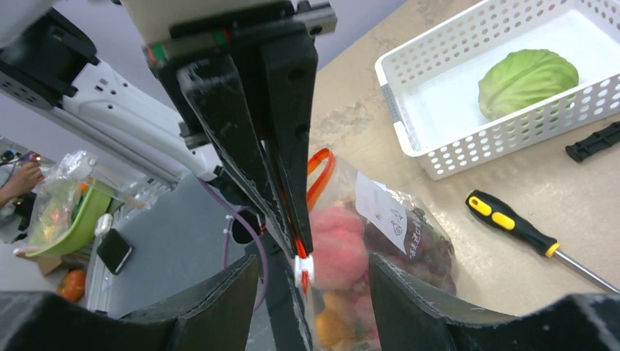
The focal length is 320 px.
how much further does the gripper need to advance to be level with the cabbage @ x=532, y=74 24.5 centimetres.
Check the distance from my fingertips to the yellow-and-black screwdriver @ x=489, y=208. 28.8 centimetres.
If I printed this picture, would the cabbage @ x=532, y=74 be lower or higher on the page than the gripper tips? Higher.
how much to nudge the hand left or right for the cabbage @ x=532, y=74 Right: 24.4 centimetres.
